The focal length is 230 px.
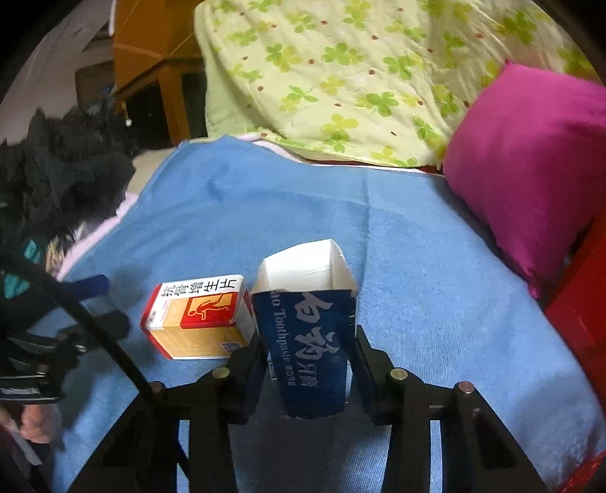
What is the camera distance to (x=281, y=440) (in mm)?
112

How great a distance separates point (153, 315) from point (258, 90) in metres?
0.709

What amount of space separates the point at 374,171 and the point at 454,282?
0.325 m

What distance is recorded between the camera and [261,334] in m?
0.092

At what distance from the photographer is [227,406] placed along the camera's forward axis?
0.218ft

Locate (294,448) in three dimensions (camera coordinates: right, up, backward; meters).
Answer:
(-0.006, -0.108, -0.108)

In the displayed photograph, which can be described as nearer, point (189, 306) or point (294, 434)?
point (294, 434)

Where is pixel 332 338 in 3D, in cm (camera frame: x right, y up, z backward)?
(1.1, -2.9, -9.2)

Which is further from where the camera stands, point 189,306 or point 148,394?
point 189,306

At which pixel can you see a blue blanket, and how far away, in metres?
(398, 235), 0.252 metres

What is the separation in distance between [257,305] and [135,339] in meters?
0.184

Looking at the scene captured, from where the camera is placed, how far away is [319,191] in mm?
356

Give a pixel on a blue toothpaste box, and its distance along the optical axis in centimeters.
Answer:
(307, 341), 9.3 centimeters

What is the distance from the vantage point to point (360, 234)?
0.839 ft

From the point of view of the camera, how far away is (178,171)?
0.435m

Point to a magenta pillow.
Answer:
[530,170]

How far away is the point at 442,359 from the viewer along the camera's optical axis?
14.1cm

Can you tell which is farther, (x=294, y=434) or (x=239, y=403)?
(x=294, y=434)

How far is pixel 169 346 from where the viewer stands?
0.149 metres

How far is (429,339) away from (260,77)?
0.808m

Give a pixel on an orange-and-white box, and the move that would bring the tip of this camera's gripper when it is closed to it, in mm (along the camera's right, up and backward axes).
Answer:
(197, 316), offset (-72, 4, -9)
